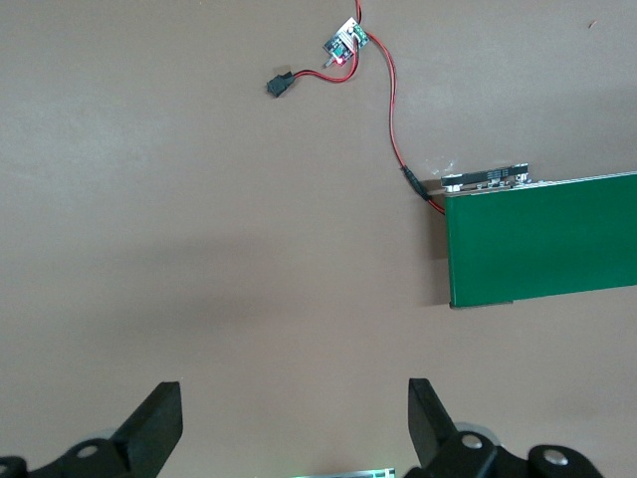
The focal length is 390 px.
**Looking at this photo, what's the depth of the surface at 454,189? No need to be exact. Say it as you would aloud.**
Forty-nine centimetres

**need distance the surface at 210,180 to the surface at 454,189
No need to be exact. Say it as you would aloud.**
Thirty-three centimetres

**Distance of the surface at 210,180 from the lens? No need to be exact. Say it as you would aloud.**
Fifty-five centimetres

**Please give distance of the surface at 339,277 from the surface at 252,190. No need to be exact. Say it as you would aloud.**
Eighteen centimetres

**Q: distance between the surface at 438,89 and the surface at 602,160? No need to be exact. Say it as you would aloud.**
Twenty-six centimetres

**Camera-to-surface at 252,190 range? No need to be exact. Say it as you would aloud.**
Fifty-five centimetres

